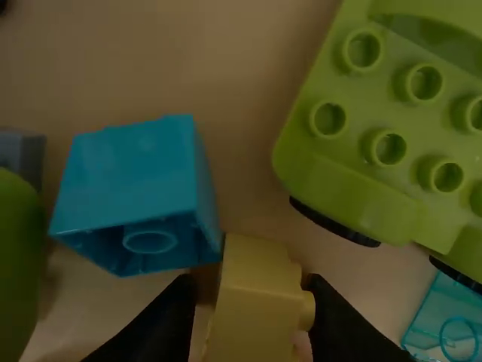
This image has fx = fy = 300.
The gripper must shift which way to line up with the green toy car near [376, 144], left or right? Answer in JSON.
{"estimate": "right"}
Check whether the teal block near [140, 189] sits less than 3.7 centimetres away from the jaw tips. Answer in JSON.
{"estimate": false}
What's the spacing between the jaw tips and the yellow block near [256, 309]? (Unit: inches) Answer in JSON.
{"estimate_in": 0.9}
